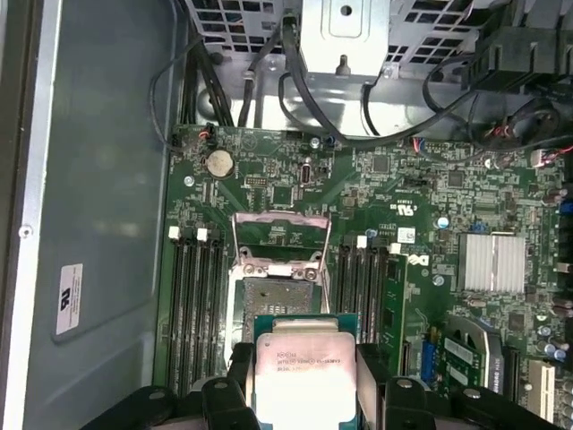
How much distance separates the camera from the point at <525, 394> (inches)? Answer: 10.2 in or so.
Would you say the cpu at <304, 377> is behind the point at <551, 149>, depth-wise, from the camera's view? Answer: nope
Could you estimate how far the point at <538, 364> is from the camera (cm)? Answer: Somewhere near 26.0 cm.
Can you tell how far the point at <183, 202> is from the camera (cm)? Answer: Roughly 27.2 cm.
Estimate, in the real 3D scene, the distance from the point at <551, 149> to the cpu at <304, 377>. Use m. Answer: Best guess: 0.260 m.
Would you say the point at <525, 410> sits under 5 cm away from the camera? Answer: nope
